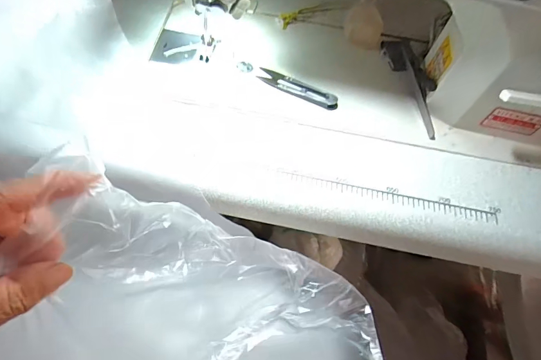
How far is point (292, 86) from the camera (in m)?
0.41
